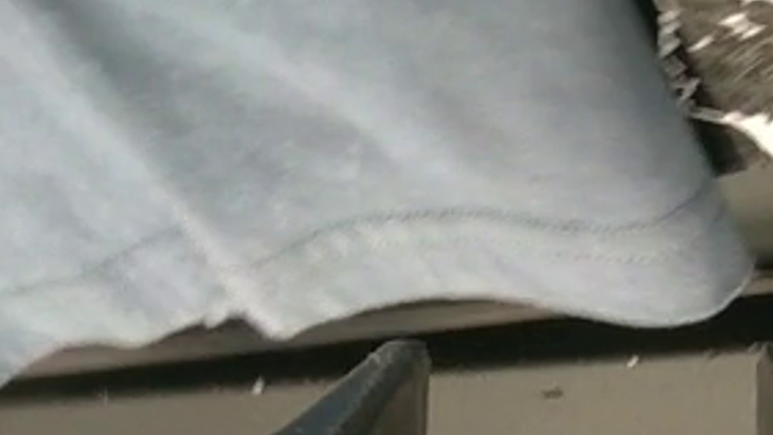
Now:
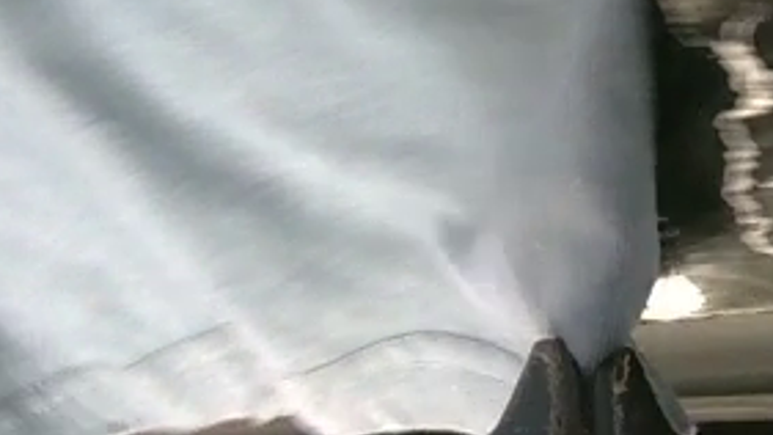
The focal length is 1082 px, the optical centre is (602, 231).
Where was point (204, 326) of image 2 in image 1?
[157, 229]
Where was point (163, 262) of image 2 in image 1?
[111, 162]
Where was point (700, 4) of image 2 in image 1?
out of view
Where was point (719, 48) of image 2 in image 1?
out of view
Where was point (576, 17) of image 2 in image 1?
out of view
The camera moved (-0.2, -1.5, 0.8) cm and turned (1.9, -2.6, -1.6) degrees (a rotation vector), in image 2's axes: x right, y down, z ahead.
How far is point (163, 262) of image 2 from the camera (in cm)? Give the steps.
In image 1: (111, 162)
Lens distortion: small
Without the rotation = (111, 162) rotated by (-1.9, 2.6, 1.6) degrees = (171, 186)
Shift in y = 186 - 262 = -76 px
Pixels from centre = 186 - 231 = -45 px
Depth = (focal length · move down - pixels from centre · move ahead) / shift = (1082 · (-1.5) - (-45) · 0.8) / (-76) = (-1623 - (-36)) / (-76) = -1587 / (-76) = 20.9 cm
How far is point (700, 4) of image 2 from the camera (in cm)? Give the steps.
In image 1: out of view, so can't triangulate
Depth ≈ 13.3 cm
